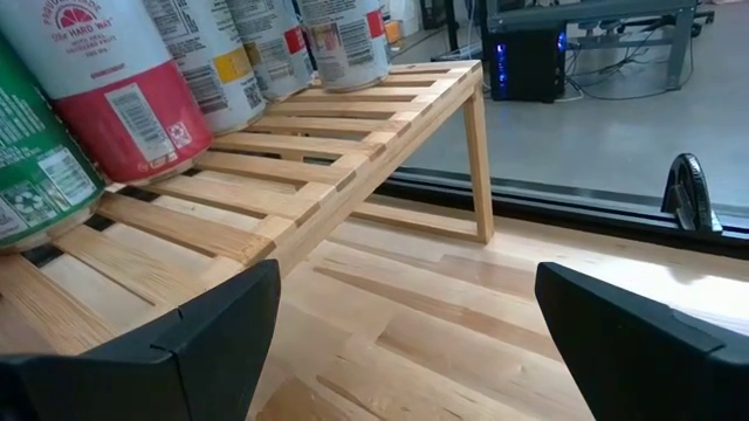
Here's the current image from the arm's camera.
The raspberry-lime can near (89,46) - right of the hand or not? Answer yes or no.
No.

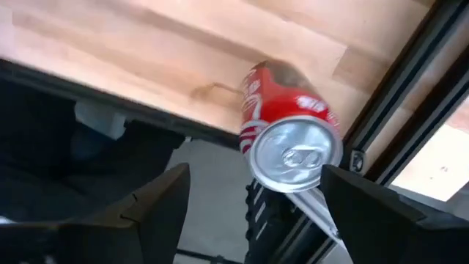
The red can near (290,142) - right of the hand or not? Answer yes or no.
Yes.

